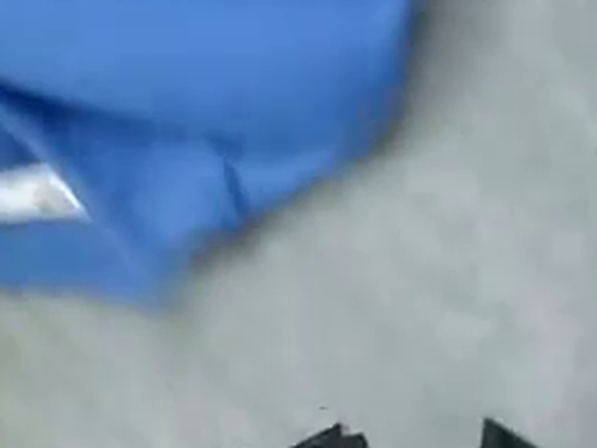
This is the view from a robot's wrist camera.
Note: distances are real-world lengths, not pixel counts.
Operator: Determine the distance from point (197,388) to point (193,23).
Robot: Around 6.9 centimeters.
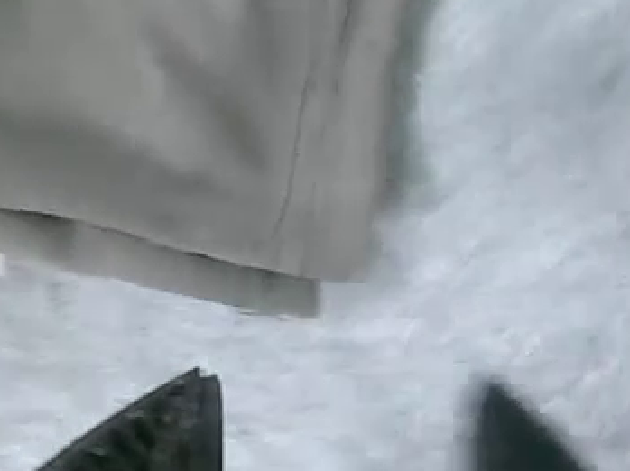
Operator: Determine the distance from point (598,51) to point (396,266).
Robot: Around 6.2 centimeters.
